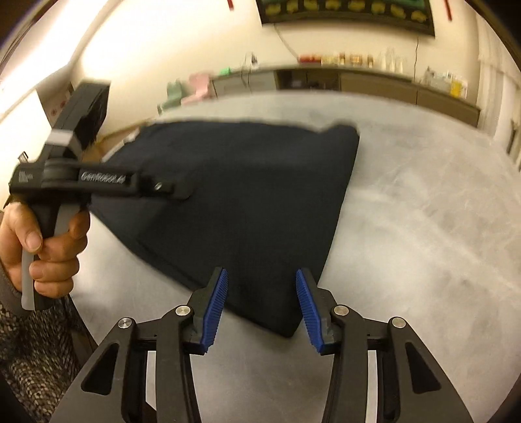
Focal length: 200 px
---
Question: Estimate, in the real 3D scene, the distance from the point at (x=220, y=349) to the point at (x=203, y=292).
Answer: About 0.055m

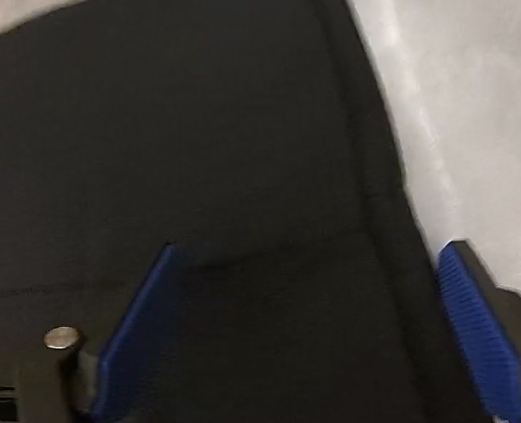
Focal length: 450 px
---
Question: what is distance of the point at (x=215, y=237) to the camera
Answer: About 0.171m

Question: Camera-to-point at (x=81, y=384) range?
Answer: About 0.072m

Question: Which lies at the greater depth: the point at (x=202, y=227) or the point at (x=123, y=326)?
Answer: The point at (x=202, y=227)

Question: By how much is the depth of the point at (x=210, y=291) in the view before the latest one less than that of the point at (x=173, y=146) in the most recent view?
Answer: 0.094m

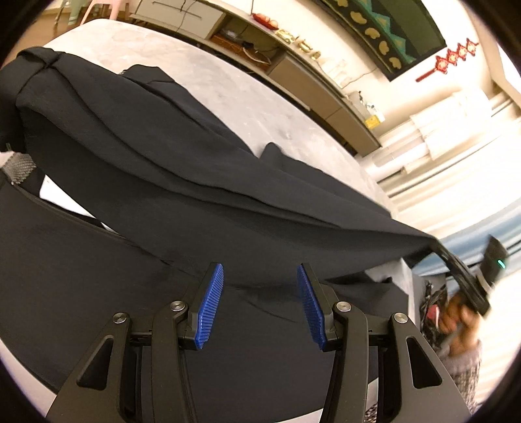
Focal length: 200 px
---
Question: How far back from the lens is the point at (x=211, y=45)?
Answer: About 0.947m

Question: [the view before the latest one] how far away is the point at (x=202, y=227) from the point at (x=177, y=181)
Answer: About 0.023m

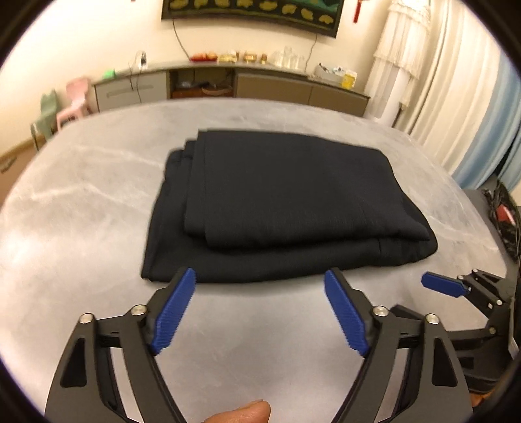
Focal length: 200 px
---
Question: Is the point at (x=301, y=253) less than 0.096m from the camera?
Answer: No

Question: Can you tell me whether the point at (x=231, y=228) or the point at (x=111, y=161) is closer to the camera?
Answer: The point at (x=231, y=228)

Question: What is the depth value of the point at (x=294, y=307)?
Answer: About 0.159m

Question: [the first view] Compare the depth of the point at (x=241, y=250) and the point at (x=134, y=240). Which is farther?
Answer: The point at (x=134, y=240)

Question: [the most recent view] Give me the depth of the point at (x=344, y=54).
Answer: About 1.247m

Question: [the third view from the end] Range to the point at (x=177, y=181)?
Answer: About 0.181m

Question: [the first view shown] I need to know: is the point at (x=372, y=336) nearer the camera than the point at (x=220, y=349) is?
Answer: Yes

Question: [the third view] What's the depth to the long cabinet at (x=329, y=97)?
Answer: About 1.211m

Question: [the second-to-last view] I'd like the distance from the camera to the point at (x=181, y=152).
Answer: About 0.176m

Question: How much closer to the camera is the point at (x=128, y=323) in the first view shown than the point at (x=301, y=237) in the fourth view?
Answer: 0.111m

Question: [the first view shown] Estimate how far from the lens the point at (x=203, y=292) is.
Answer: About 0.090m

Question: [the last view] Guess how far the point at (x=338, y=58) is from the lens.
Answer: About 1.291m

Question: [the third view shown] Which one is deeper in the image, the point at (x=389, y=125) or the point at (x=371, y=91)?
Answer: The point at (x=389, y=125)

